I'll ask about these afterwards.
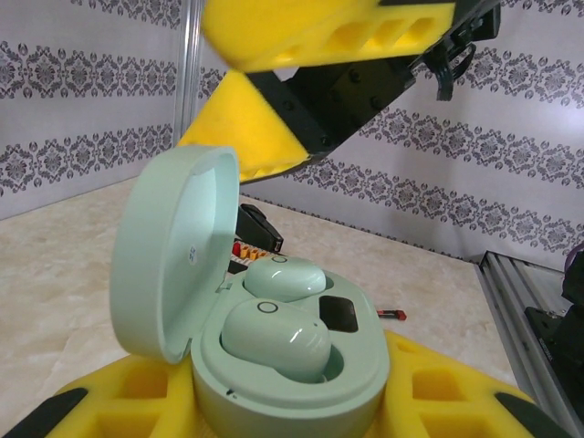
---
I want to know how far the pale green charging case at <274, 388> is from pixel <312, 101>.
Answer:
It comes to 14.9 cm.
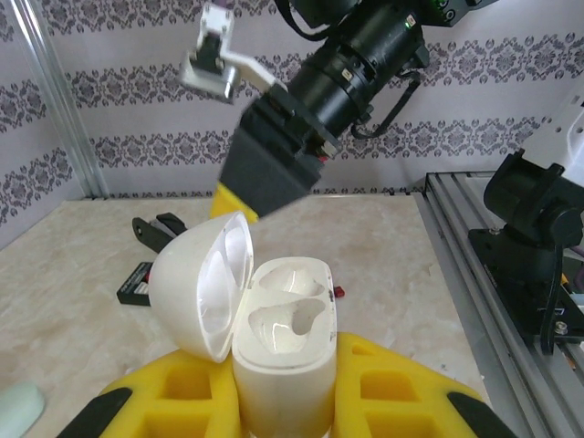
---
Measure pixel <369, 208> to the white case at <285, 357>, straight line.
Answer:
I get 57.4 cm.
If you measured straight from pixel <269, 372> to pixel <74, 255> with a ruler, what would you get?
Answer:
They're about 61.4 cm apart.
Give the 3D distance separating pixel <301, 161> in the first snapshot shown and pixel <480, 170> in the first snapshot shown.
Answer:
I get 65.2 cm.
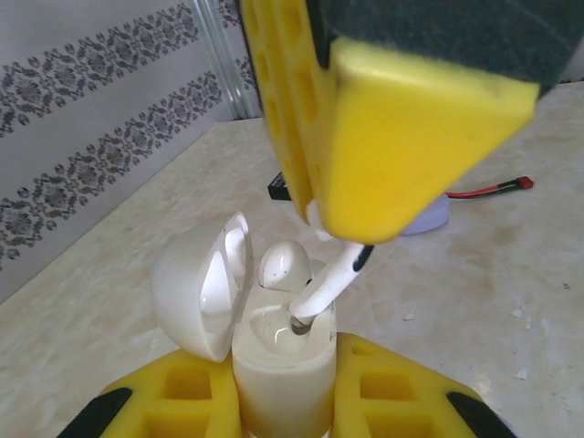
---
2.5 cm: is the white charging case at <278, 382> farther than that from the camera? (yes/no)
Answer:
yes
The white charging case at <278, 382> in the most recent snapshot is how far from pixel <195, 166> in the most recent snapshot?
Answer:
approx 60.9 cm
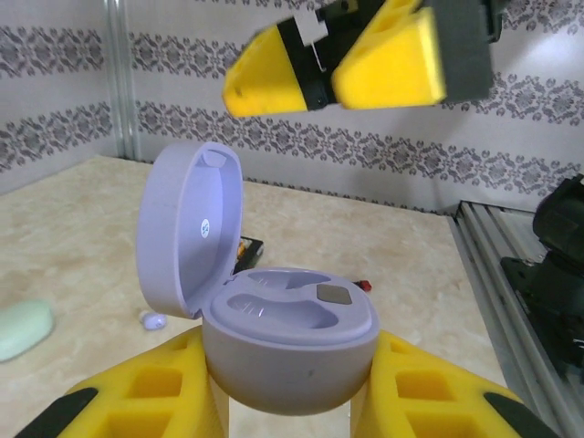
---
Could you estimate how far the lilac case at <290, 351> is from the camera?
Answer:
Close to 6.3 cm.
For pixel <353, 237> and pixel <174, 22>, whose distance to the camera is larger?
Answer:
Pixel <174, 22>, by depth.
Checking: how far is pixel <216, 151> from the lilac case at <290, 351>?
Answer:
That's roughly 5.0 cm.
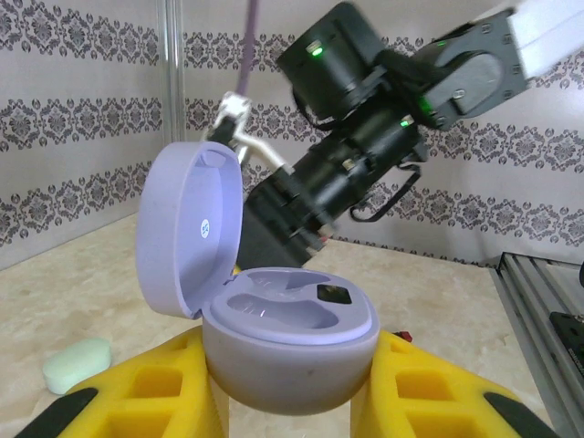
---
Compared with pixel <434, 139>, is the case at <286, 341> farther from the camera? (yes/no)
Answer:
no
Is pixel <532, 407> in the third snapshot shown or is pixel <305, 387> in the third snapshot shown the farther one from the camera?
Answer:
That's pixel <532, 407> in the third snapshot shown.
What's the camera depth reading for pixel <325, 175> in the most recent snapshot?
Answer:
Maybe 27.1 cm.
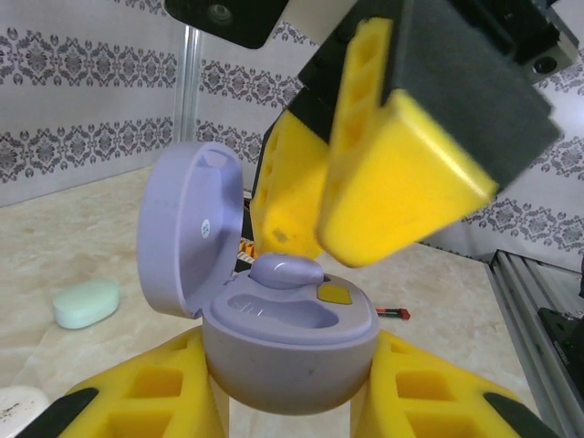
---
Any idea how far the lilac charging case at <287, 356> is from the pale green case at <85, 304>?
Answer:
Around 33.0 cm, point to point.
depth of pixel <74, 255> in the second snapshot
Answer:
Looks like 57.2 cm.
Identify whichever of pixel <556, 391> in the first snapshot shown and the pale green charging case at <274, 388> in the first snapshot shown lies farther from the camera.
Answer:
That's pixel <556, 391> in the first snapshot shown.
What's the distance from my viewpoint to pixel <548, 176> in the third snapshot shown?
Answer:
It's about 35.4 cm away.
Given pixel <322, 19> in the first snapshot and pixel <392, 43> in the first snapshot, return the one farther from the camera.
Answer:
That would be pixel <392, 43> in the first snapshot.
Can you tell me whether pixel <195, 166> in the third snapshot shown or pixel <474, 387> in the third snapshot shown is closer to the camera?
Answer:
I'd say pixel <474, 387> in the third snapshot shown.
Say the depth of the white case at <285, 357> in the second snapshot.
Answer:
About 6.3 cm.
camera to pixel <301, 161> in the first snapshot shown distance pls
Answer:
Depth: 17.3 cm.
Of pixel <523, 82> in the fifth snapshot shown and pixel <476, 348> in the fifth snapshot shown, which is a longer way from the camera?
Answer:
pixel <476, 348> in the fifth snapshot shown
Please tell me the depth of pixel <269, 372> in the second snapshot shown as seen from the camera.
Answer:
Looks like 6.0 cm.
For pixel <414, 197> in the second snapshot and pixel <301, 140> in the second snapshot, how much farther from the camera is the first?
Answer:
Roughly 43.5 cm.
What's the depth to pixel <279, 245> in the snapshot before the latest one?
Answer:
Pixel <279, 245> in the snapshot before the latest one sits about 24.3 cm away.
